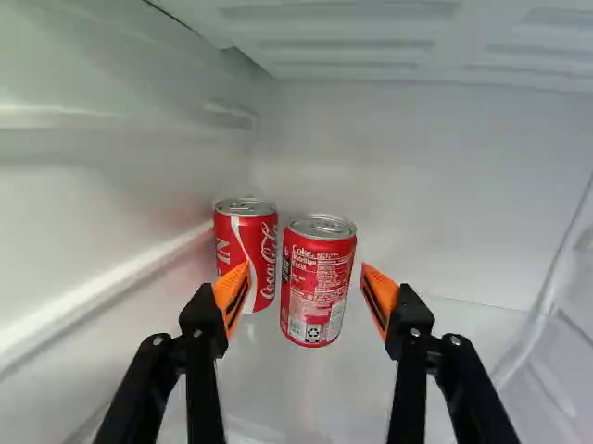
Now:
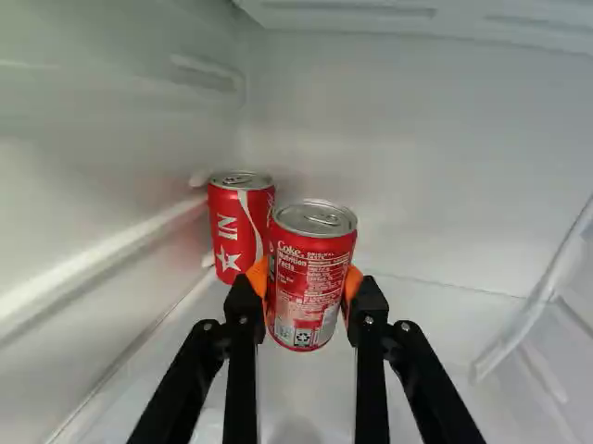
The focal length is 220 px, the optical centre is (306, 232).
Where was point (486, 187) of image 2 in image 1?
[477, 206]
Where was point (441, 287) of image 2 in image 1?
[444, 303]
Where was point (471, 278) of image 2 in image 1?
[472, 294]
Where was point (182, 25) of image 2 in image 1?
[211, 79]
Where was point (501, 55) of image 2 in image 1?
[478, 93]
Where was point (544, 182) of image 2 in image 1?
[530, 201]
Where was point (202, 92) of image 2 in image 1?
[224, 131]
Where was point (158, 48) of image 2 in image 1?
[193, 97]
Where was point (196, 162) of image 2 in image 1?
[217, 188]
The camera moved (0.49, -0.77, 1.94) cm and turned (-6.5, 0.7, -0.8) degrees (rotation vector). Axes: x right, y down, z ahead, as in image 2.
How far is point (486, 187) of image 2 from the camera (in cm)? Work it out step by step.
In image 1: (477, 206)
Lens distortion: small
With the camera's turn undone = (477, 206) rotated by (6.5, -0.7, 0.8) degrees = (477, 183)
Shift in x = 477 − 486 = -9 px, too small to triangulate
Estimated depth ≈ 21.9 cm
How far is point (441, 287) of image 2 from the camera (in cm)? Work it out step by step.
In image 1: (444, 303)
Lens distortion: small
With the camera's turn undone = (444, 303) rotated by (6.5, -0.7, 0.8) degrees = (435, 278)
Shift in y = 278 − 287 = -9 px, too small to triangulate
Estimated depth ≈ 27.2 cm
